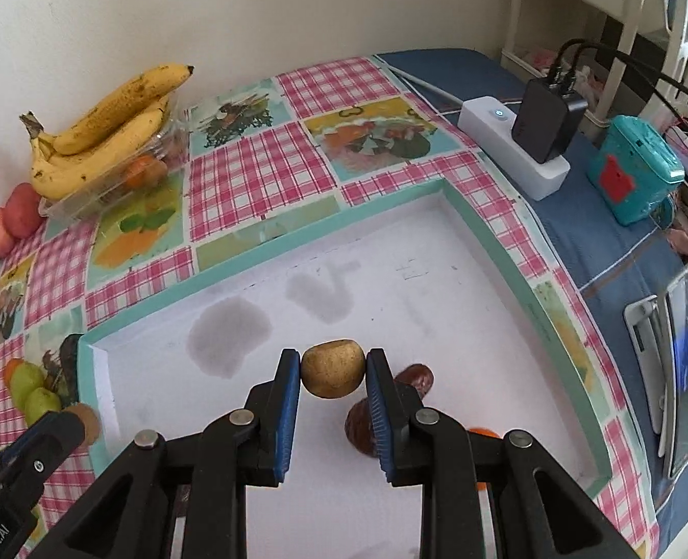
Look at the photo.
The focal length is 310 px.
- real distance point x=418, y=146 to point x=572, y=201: 15.3 centimeters
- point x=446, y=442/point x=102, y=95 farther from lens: Point x=102, y=95
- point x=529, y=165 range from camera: 21.5 centimeters
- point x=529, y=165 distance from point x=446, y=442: 23.8 centimeters
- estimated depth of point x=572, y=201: 22.4 centimeters
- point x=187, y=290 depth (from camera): 18.5 centimeters
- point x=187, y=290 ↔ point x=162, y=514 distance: 15.9 centimeters
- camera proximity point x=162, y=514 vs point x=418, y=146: Point x=162, y=514
